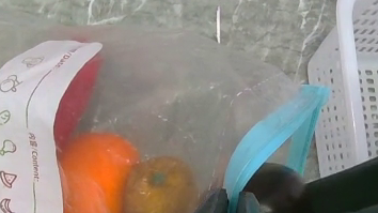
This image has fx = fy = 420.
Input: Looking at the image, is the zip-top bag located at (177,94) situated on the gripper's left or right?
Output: Left
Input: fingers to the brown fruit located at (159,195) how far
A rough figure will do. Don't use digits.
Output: Eleven centimetres
